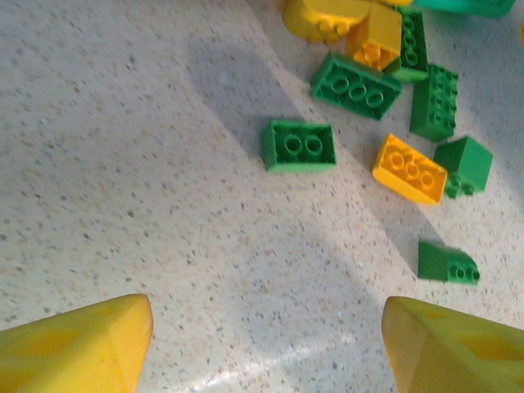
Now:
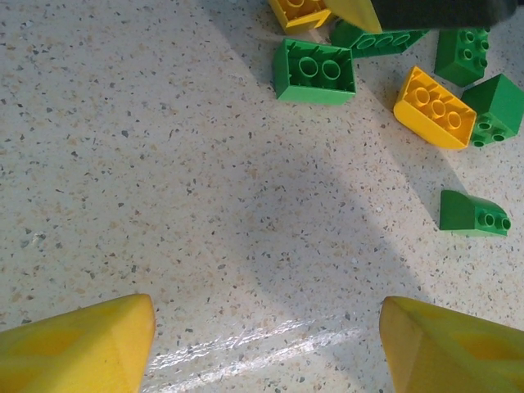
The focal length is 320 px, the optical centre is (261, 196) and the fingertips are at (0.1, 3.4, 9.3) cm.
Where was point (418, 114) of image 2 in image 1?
[394, 178]
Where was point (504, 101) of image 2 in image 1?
[471, 162]
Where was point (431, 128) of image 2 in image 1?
[407, 188]
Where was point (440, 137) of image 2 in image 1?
[415, 195]
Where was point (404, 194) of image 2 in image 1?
[384, 248]
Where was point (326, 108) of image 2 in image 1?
[311, 175]
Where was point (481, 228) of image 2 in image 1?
[453, 279]
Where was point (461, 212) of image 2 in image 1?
[436, 263]
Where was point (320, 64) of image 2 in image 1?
[304, 140]
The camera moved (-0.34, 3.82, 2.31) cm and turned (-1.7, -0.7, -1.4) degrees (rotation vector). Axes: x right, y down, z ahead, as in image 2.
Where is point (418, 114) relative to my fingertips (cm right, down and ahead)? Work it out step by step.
In image 1: (394, 178)
Lens distortion: small
Without the rotation = (394, 178) rotated by (1.7, 0.7, 1.4) degrees = (399, 172)
Parallax in y = 172 − 114 = 58 px
Pixels from centre = 172 − 196 = -24 px
Depth = (focal length × move down − pixels from centre × move ahead) ÷ parallax = (320 × 3.82 − (-24) × 2.31) ÷ 58 = (1222.4 − (-55.44)) ÷ 58 = 1277.84 ÷ 58 = 22.0 cm
Right of the camera = (x − centre x) × depth ÷ focal length = (418 − 261) × 22.0 ÷ 320 = 10.8 cm
Down from the camera = (y − centre y) × depth ÷ focal length = (114 − 196) × 22.0 ÷ 320 = -5.6 cm
Offset = (right, down, depth) − fingertips = (10.8, -5.6, 22.0) − (0.1, 3.4, 9.3) = (10.7, -9.0, 12.7) cm
Would closing now pinch that exact spot? no
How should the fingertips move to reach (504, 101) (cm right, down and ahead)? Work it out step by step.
In image 1: (471, 162)
Lens distortion: small
Without the rotation = (471, 162) rotated by (1.7, 0.7, 1.4) degrees = (478, 157)
Parallax in y = 157 − 101 = 56 px
Pixels from centre = 157 − 196 = -39 px
Depth = (focal length × move down − pixels from centre × move ahead) ÷ parallax = (320 × 3.82 − (-39) × 2.31) ÷ 56 = (1222.4 − (-90.09)) ÷ 56 = 1312.49 ÷ 56 = 23.4 cm
Right of the camera ≈ 18.0 cm
Down from the camera ≈ -7.0 cm
Offset = (right, down, depth) − fingertips = (18.0, -7.0, 23.4) − (0.1, 3.4, 9.3) = (17.9, -10.4, 14.1) cm
Would closing now pinch that exact spot? no
